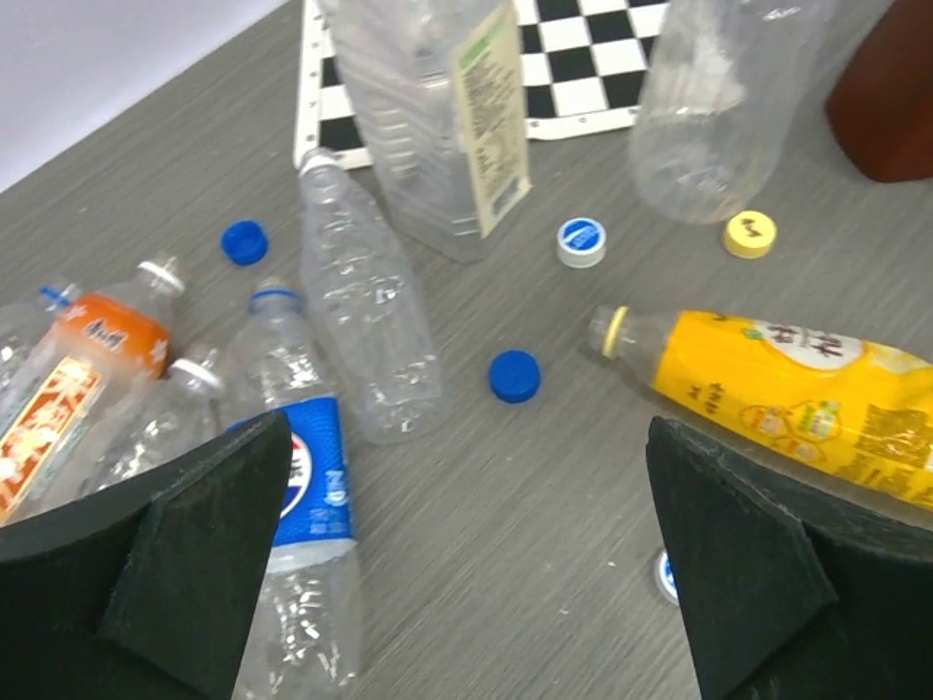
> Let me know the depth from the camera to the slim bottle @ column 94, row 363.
35.1 centimetres.
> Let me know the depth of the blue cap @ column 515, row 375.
36.9 centimetres.
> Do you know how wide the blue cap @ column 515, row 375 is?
3.0 centimetres.
